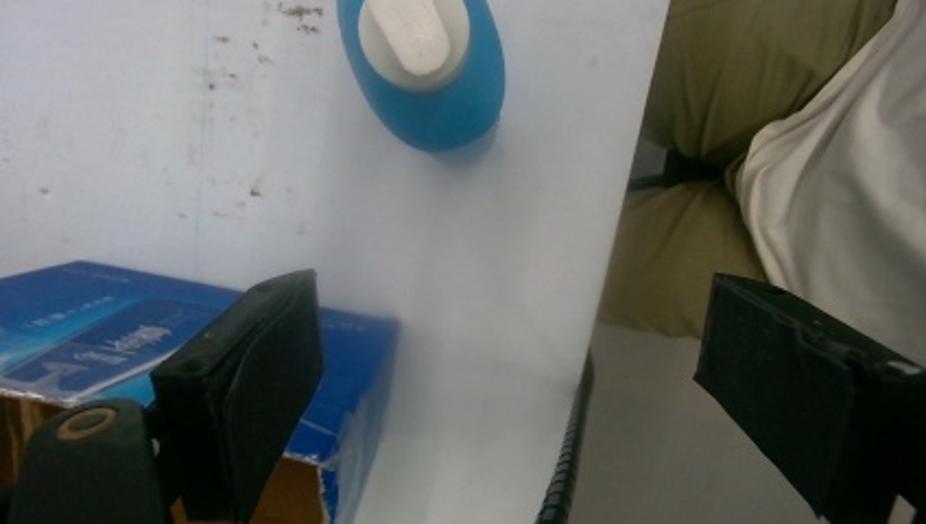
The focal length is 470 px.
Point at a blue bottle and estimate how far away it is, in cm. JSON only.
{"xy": [422, 44], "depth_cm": 12.9}
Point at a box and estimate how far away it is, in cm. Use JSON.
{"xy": [97, 319], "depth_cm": 26.0}
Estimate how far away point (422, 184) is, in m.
0.331
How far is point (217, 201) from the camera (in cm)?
33.8
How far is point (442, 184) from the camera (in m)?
0.331
